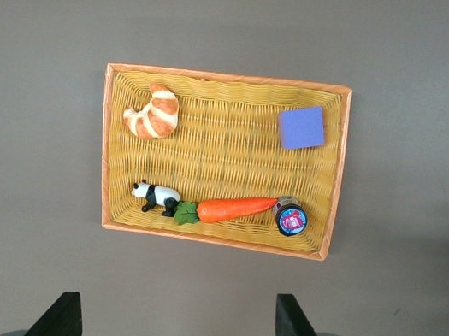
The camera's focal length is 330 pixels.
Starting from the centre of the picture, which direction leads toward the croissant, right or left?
left

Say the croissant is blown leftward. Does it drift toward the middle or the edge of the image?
the edge

